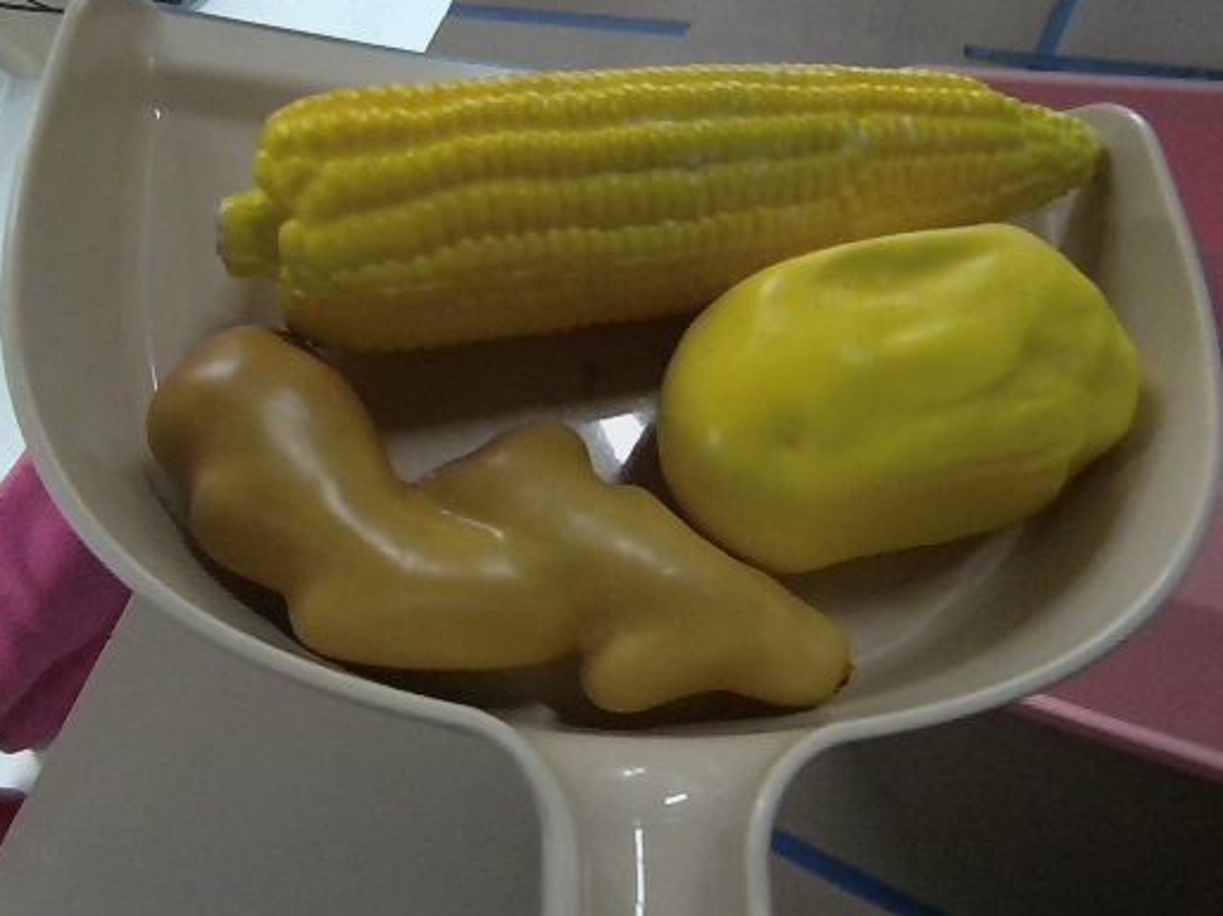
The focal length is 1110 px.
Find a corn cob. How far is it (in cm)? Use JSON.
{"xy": [436, 212], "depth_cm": 19.7}
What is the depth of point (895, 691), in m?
0.19
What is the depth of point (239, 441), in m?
0.19
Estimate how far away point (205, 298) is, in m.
0.23
